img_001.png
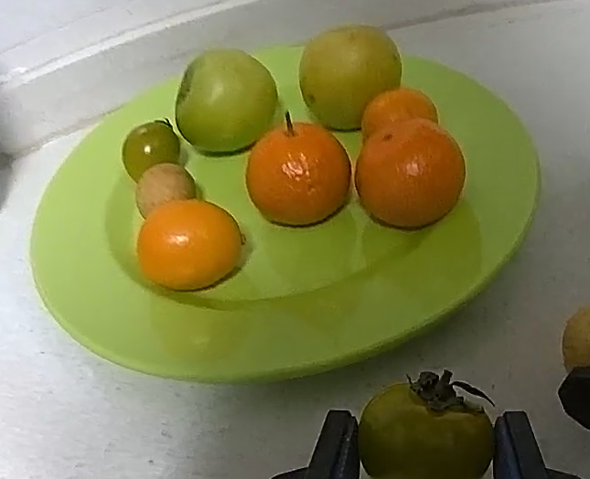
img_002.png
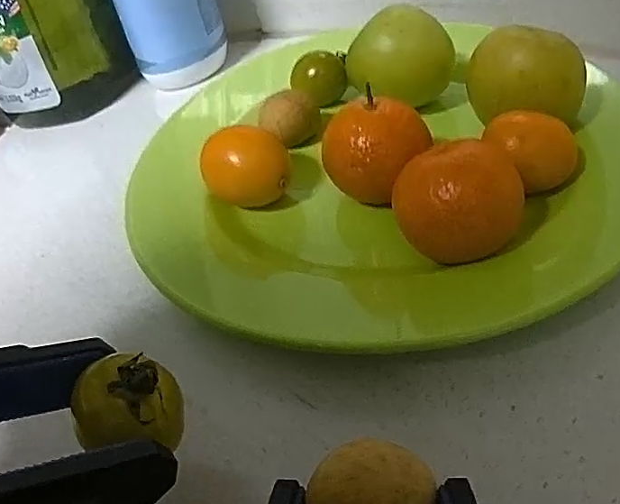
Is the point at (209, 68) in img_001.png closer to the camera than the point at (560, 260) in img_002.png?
Nope.

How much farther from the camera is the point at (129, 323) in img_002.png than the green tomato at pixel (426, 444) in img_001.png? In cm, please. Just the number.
10.0

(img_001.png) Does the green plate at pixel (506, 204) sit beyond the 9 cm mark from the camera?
Yep.

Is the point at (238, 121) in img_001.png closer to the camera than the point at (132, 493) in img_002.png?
Nope.

